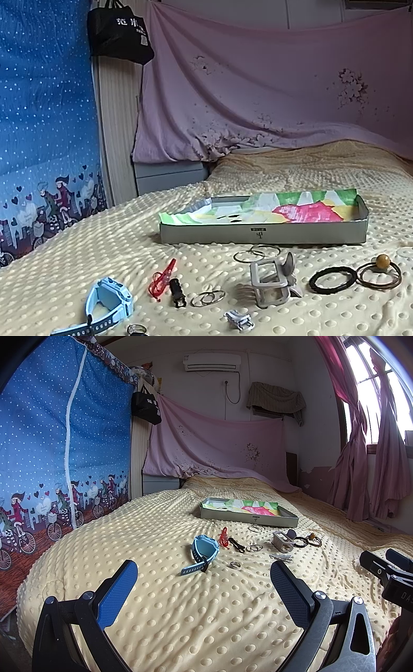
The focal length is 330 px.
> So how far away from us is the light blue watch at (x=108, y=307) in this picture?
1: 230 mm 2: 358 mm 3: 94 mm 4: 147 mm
2
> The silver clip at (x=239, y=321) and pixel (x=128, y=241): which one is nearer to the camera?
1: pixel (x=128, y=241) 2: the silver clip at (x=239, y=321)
2
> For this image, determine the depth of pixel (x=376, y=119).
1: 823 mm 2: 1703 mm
2
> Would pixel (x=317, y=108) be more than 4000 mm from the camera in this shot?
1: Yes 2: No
2
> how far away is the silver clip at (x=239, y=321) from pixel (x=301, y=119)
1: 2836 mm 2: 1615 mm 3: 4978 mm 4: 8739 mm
2
